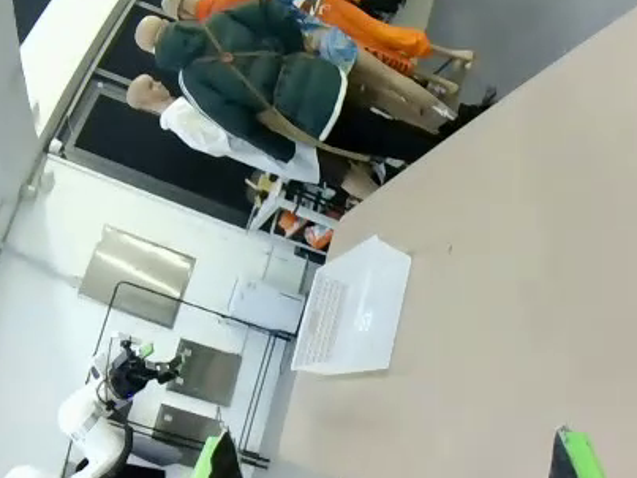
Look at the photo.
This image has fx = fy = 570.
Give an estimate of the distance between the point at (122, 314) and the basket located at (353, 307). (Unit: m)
Estimated: 3.59 m.
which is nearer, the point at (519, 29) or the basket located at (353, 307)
The basket located at (353, 307) is closest.
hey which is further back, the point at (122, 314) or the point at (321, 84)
The point at (122, 314) is farther.
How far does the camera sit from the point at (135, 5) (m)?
The point at (135, 5) sits about 4.77 m away.
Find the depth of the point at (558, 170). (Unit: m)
Approximately 0.64 m.
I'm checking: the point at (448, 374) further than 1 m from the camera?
no
